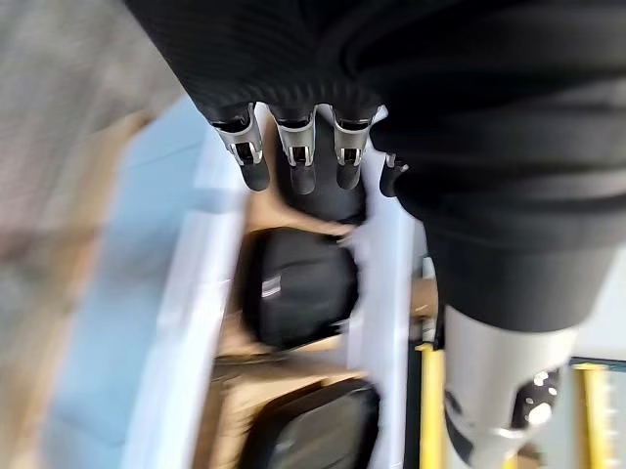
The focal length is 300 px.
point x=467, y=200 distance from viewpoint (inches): 2.3
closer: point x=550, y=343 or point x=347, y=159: point x=550, y=343
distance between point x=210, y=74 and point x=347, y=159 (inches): 3.8
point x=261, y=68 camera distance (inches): 2.9
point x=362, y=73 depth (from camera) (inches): 2.4
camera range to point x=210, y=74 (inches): 3.1
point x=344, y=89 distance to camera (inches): 2.9
